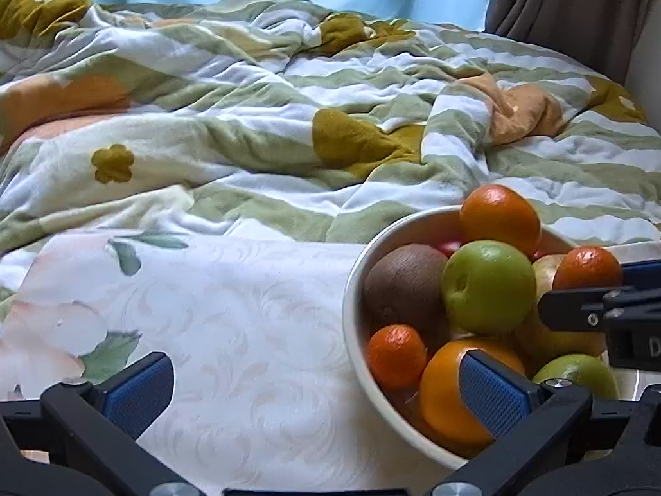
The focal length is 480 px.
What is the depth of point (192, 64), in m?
0.804
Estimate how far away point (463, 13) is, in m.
1.343
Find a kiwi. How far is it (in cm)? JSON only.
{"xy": [403, 282], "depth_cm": 27.2}
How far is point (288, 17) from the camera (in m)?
1.006
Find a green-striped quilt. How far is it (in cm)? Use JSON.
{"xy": [246, 114], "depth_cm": 72.6}
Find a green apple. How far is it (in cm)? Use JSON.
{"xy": [489, 291], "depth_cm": 23.4}
